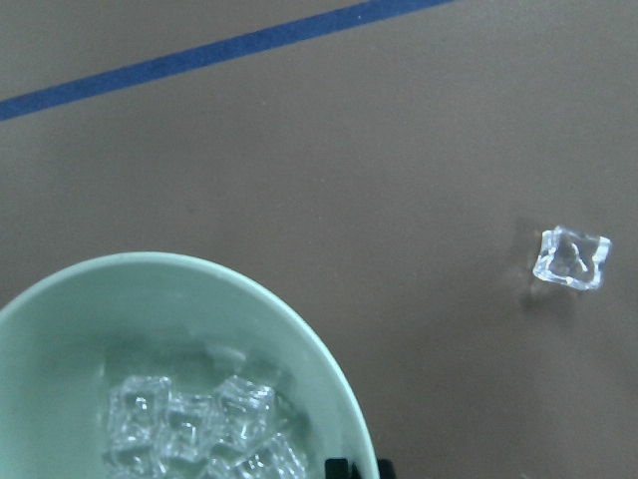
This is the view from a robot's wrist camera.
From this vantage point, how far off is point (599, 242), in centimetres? Around 17cm.
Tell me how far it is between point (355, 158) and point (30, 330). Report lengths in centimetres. approx 14cm
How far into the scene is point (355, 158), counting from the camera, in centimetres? Somewhere near 19cm.
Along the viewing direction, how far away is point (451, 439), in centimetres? Somewhere near 17cm.
